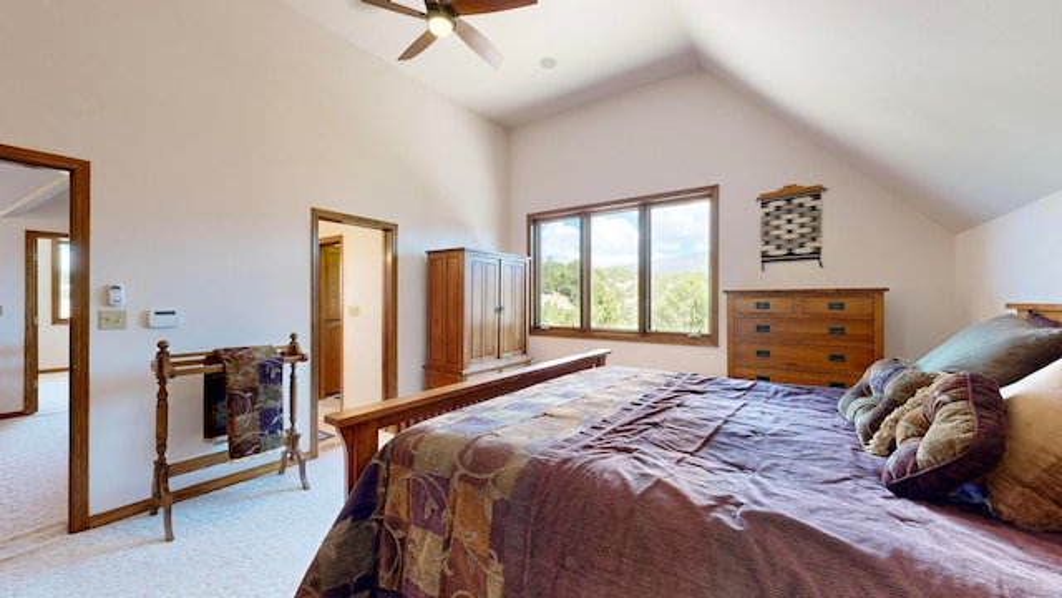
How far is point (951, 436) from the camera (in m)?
0.988
